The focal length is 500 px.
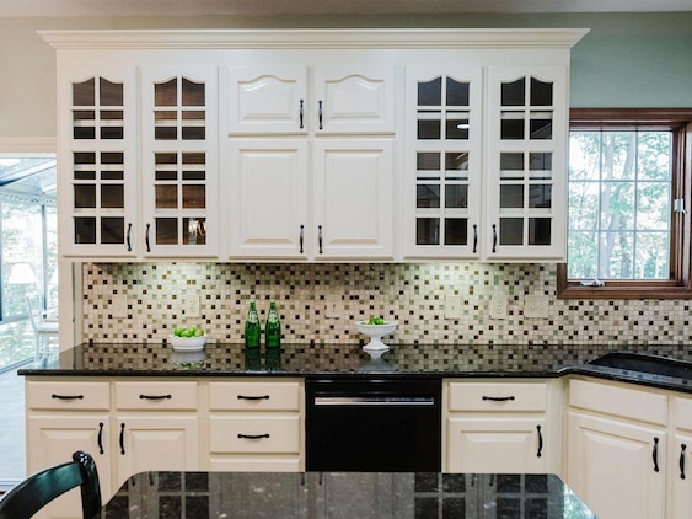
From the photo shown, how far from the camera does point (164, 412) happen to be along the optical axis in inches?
88.1

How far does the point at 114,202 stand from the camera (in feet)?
8.02

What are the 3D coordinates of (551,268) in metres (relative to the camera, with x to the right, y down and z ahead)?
(1.14, 0.05, 2.81)

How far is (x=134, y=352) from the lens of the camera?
2580mm

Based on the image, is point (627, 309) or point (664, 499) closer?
point (664, 499)

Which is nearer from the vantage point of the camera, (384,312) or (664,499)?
(664,499)

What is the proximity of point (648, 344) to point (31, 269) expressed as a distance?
21.6 feet

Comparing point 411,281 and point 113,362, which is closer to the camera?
point 113,362

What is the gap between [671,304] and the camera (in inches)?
110

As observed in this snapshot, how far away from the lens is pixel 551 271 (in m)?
2.81

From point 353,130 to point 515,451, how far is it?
1.67 metres

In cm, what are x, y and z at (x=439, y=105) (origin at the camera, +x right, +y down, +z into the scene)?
(46, -76, 245)

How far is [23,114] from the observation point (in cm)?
273

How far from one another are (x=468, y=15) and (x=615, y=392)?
6.82ft

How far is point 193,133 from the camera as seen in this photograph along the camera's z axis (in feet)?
7.98

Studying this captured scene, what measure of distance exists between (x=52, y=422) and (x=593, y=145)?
314 centimetres

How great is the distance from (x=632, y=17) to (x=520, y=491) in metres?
2.74

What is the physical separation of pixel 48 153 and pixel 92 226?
659 millimetres

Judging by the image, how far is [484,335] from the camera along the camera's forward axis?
282cm

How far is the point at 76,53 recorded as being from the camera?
2.41 meters

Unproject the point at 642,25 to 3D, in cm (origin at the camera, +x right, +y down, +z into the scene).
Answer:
(163, -129, 279)
